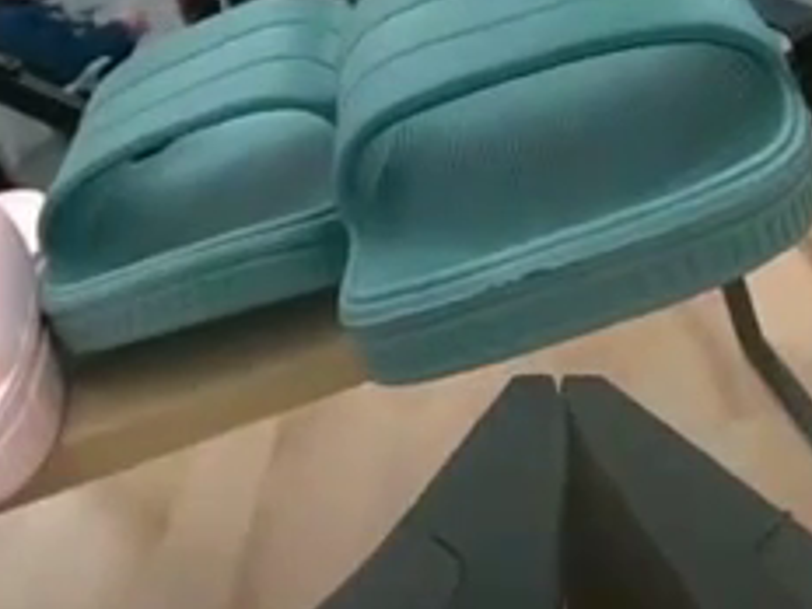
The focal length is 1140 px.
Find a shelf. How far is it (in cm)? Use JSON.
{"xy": [197, 404], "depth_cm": 26.7}
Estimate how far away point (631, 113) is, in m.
0.23
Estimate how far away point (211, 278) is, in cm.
26.2
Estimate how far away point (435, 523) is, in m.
0.07
